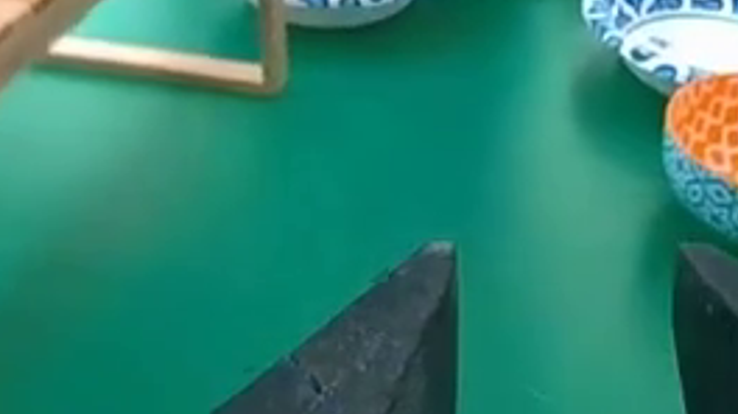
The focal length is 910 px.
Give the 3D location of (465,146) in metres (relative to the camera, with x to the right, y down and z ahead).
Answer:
(0.057, -0.035, 0.525)

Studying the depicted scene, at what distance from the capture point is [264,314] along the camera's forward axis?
1.395 feet

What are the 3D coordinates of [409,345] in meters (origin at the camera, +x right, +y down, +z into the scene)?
(0.004, 0.012, 0.079)

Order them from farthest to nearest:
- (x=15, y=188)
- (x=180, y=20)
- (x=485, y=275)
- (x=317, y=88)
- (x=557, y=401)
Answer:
(x=180, y=20), (x=317, y=88), (x=15, y=188), (x=485, y=275), (x=557, y=401)

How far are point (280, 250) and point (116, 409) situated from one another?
11.0 centimetres

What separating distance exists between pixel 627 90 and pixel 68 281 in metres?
0.349

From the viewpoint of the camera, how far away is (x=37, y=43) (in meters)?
0.302

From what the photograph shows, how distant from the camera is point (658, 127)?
541mm

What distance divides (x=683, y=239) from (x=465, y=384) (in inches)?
5.98

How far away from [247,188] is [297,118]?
0.069 metres

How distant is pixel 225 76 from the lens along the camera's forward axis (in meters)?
0.564

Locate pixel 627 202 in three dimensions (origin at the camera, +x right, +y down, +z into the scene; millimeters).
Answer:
(142, -2, 483)

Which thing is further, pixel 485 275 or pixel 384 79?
pixel 384 79

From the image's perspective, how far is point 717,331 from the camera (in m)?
0.087

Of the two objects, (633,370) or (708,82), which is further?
(708,82)

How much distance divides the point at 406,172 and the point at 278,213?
0.076m

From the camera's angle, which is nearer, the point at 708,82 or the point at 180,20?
the point at 708,82

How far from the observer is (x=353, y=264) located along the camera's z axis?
45.0 centimetres

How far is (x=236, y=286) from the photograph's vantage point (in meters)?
0.440

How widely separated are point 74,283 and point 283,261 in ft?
0.311

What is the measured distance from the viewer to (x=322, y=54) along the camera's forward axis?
60.3cm

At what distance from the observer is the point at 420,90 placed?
570mm

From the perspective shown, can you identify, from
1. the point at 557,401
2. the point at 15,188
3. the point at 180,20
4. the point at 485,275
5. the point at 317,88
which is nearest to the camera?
the point at 557,401
